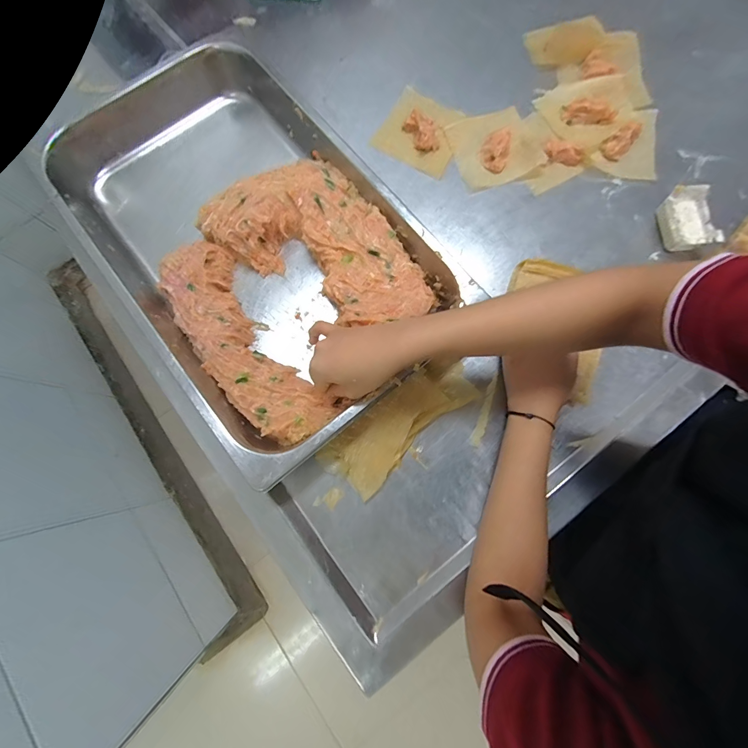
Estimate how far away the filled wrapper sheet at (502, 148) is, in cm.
49.9
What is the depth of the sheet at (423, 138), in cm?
51.0
